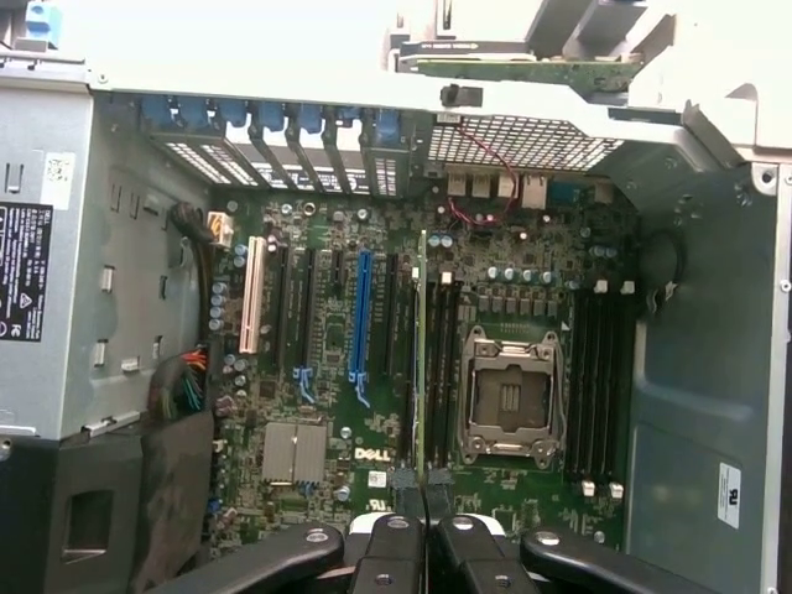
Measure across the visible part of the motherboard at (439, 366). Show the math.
Physical size ≈ 30.4 cm
Endpoints: (223, 370), (630, 363)
Size in pixels = √((630 − 223)² + (370 − 363)²) = 407 px
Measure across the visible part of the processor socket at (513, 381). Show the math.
Physical size ≈ 8.4 cm
Endpoints: (508, 455), (516, 341)
Size in pixels = √((516 − 508)² + (455 − 341)²) = 114 px
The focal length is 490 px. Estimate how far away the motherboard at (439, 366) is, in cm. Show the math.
Distance = focal length × physical size / size in pixels = 490 × 30.4 / 407 = 36.6 cm
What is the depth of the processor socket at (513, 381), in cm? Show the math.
Distance = focal length × physical size / size in pixels = 490 × 8.4 / 114 = 36.1 cm
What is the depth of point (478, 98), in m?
0.223
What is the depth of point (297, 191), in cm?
37.3
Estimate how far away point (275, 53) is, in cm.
39.4
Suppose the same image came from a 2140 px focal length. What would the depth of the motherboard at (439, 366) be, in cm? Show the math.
Distance = focal length × physical size / size in pixels = 2140 × 30.4 / 407 = 159.8 cm
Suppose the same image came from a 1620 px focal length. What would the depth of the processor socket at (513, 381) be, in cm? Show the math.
Distance = focal length × physical size / size in pixels = 1620 × 8.4 / 114 = 119.4 cm
